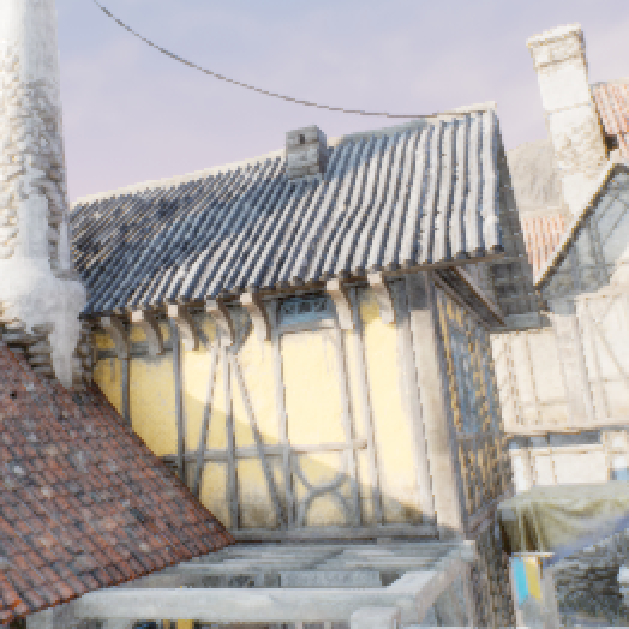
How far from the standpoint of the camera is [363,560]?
760 centimetres

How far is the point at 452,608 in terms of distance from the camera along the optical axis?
8.02 meters

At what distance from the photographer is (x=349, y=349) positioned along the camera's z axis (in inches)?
366

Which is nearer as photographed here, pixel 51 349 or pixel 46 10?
pixel 51 349

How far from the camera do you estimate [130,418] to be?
33.2 feet

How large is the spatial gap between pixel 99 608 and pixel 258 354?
3.86 meters

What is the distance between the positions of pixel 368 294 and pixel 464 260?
4.16ft

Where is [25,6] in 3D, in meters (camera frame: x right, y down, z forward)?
(-4.28, -4.55, 10.54)

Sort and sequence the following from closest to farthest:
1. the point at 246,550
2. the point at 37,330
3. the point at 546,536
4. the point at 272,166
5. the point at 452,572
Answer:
the point at 452,572 < the point at 246,550 < the point at 37,330 < the point at 546,536 < the point at 272,166

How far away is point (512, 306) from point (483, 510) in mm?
5444

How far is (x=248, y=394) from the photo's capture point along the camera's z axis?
9.64 metres

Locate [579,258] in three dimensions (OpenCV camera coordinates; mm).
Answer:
(6241, -1452, 19109)

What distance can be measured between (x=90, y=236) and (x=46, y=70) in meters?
2.95

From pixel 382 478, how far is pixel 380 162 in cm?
483

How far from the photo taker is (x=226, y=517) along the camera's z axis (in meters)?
9.52

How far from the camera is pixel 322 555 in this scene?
8.06m

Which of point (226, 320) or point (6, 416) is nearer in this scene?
point (6, 416)

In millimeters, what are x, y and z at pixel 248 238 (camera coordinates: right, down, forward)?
(-955, -1079, 10544)

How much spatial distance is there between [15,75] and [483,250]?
22.6ft

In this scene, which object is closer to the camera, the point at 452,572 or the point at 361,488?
the point at 452,572

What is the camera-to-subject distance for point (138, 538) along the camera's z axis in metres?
7.87

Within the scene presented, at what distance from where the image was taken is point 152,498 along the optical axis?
8869mm

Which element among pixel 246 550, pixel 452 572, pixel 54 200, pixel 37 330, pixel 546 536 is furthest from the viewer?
pixel 546 536
